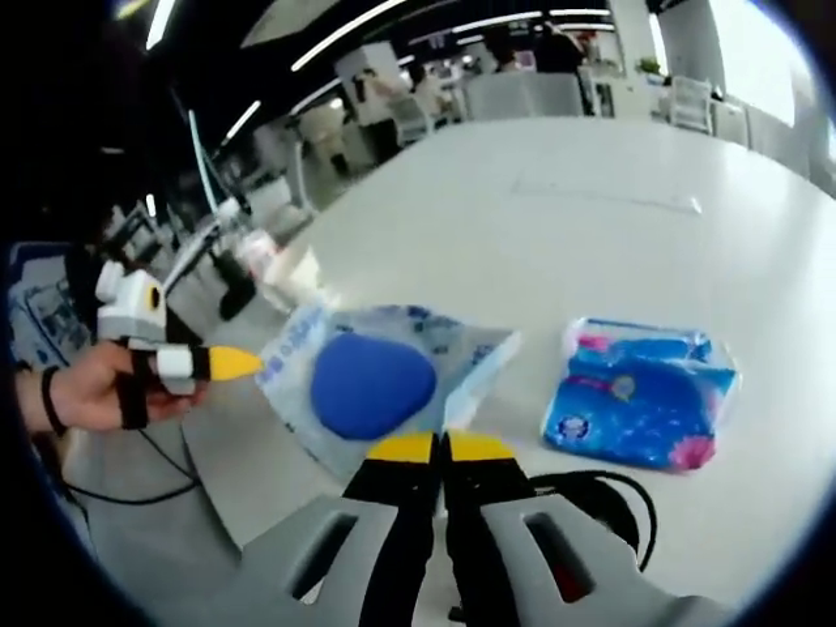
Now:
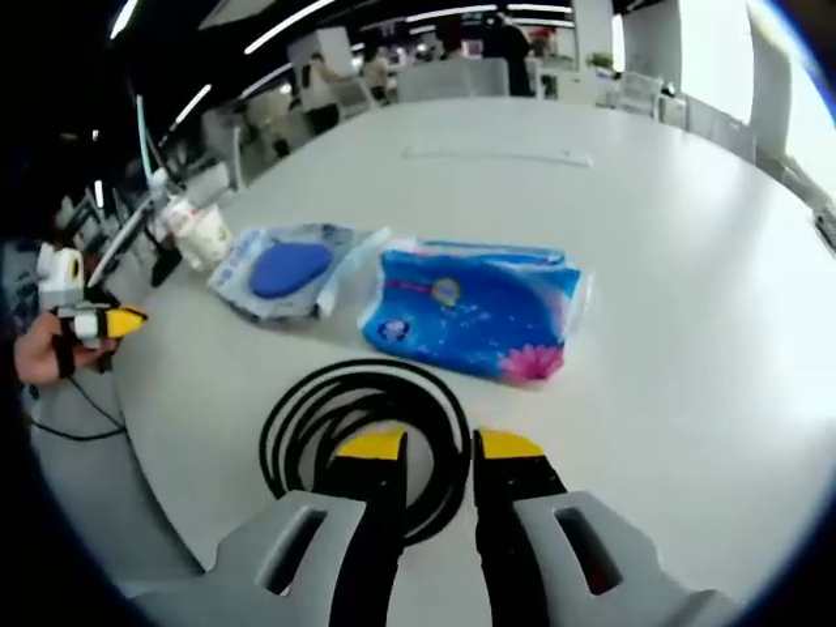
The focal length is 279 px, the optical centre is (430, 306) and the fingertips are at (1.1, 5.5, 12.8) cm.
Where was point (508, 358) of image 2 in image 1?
[673, 451]
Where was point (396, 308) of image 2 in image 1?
[573, 405]
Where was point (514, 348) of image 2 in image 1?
[676, 440]
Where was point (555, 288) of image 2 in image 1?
[713, 384]
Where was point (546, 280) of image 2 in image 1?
[707, 377]
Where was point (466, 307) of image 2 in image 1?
[637, 403]
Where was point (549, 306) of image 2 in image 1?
[706, 401]
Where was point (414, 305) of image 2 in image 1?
[592, 401]
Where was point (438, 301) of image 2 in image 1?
[615, 397]
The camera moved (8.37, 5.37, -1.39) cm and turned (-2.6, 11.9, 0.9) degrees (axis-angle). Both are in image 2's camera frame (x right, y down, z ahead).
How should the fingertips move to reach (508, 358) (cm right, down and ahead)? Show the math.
Match in image 1: (673, 451)
Lens distortion: too large to triangulate
Estimated depth: about 15.2 cm
Right of the camera: about 4.4 cm
Down from the camera: about 2.9 cm
From the fingertips = (right, down, depth) - fingertips = (4.4, 2.9, 15.2) - (1.1, 5.5, 12.8) = (3.3, -2.6, 2.4) cm
Between the fingers? no
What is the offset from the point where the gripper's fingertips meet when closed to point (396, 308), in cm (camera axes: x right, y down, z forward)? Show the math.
Match in image 1: (573, 405)
Lens distortion: too large to triangulate
Estimated depth: about 19.1 cm
Right of the camera = (x - centre x) * depth / focal length = (396 - 430) * 19.1 / 279 = -2.3 cm
Down from the camera = (y - centre y) * depth / focal length = (308 - 306) * 19.1 / 279 = 0.1 cm
From the fingertips = (right, down, depth) - fingertips = (-2.3, 0.1, 19.1) - (1.1, 5.5, 12.8) = (-3.4, -5.4, 6.3) cm
Between the fingers? no
